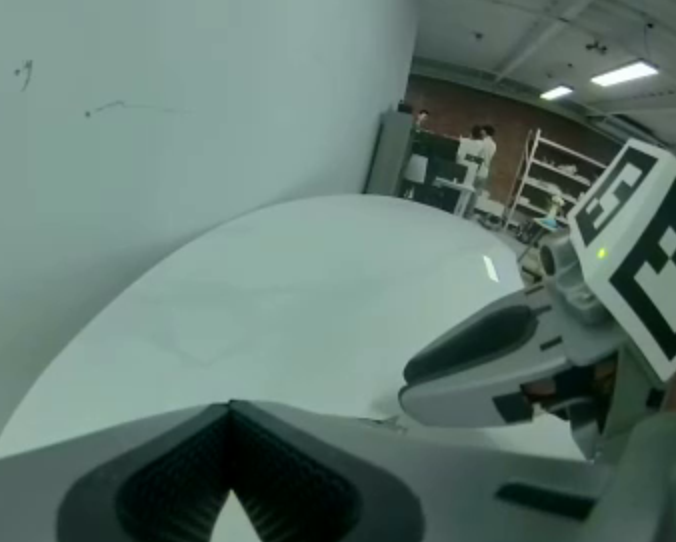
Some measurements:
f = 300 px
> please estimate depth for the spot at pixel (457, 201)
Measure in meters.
about 4.318 m
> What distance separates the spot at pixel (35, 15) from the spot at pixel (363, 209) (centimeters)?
about 71.4 cm
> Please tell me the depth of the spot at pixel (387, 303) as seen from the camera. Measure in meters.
about 0.405 m
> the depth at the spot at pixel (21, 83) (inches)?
about 4.4 in
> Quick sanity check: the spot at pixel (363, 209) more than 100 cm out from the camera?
no
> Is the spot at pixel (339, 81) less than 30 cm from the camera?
no
